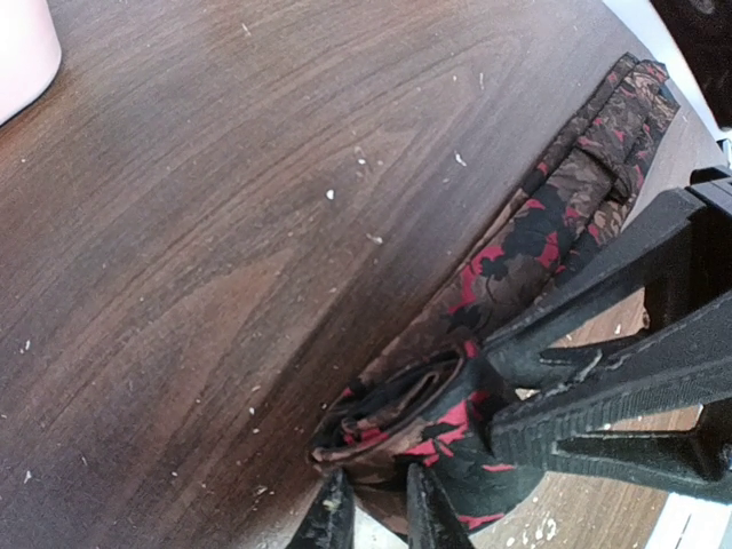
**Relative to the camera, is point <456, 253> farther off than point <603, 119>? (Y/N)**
N

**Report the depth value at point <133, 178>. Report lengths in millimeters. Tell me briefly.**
The camera is separated from point <133, 178> by 123 mm.

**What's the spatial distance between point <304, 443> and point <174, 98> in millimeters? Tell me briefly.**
A string stretched from point <304, 443> to point <174, 98> would measure 147 mm.

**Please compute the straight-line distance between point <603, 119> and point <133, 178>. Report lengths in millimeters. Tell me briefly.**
The segment joining point <603, 119> and point <133, 178> has a length of 279 mm.

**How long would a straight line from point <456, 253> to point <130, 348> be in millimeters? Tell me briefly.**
From point <456, 253> to point <130, 348> it is 131 mm.

